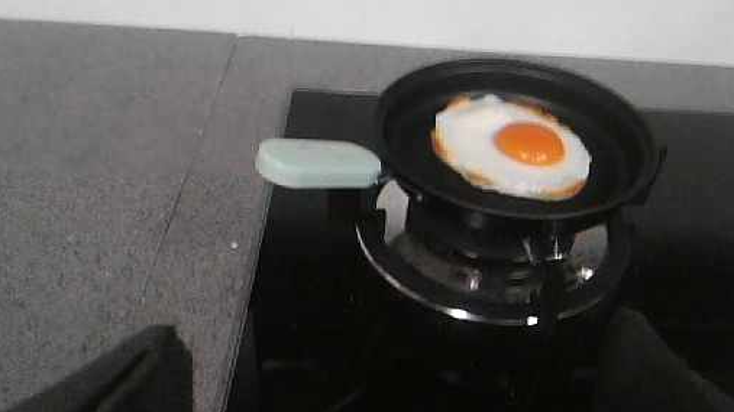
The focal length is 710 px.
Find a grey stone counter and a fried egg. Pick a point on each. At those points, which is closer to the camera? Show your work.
Grey stone counter: at (81, 197), depth ≈ 46.6 cm
Fried egg: at (513, 146), depth ≈ 41.1 cm
Compare the depths: 41.1 < 46.6
Closer to the camera: fried egg
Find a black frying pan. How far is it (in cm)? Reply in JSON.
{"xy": [414, 126], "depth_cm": 42.7}
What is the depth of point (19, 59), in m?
0.59
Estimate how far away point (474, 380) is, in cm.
37.4
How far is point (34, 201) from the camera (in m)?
0.46
